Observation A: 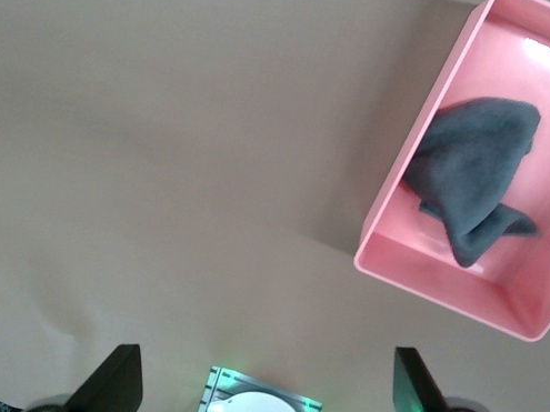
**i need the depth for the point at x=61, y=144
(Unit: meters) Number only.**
0.619

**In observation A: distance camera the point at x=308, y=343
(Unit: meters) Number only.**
0.672

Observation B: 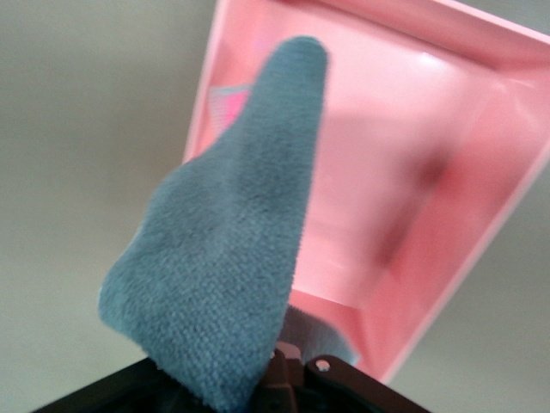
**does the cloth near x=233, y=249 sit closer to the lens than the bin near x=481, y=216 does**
yes

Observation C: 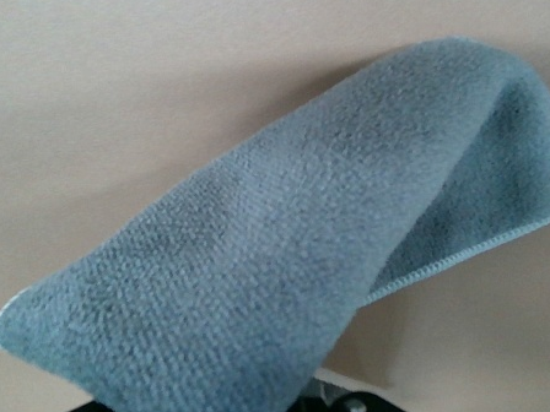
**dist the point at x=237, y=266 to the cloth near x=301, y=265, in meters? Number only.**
0.015

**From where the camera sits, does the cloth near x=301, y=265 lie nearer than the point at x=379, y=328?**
yes

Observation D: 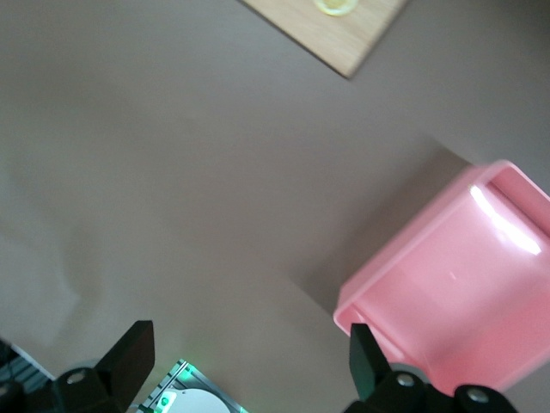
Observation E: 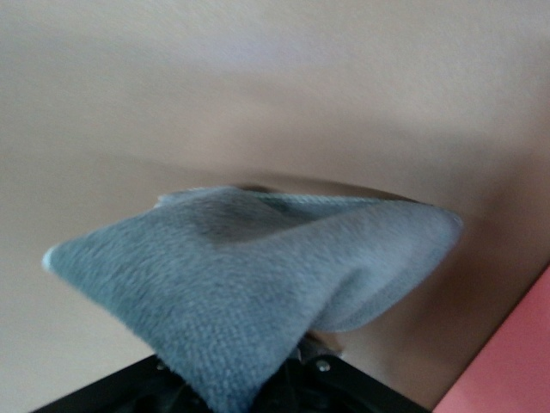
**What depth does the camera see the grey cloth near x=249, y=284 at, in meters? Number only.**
0.113

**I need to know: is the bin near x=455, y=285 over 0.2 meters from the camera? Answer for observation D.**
yes

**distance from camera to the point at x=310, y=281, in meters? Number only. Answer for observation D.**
0.597

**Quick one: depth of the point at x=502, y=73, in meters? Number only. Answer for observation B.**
0.289

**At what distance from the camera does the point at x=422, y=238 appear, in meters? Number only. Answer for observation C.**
0.180

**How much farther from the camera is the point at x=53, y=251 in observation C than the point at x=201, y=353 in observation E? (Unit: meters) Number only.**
0.120

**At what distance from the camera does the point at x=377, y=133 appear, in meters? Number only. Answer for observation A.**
0.536

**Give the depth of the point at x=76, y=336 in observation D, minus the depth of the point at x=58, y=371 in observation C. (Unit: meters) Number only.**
0.609

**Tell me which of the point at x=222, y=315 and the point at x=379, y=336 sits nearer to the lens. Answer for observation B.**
point at x=222, y=315

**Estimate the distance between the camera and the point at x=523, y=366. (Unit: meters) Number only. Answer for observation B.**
0.438

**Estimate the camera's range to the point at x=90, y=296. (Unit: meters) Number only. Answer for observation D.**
0.685

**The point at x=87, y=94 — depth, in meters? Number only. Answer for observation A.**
0.584

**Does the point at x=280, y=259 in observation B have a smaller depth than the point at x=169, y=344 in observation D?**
yes

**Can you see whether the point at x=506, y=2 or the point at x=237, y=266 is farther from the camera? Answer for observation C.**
point at x=506, y=2

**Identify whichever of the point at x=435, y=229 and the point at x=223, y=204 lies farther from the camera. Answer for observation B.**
point at x=435, y=229

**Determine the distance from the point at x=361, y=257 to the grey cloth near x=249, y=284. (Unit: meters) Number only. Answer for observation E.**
0.063

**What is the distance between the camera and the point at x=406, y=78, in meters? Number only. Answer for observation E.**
0.164

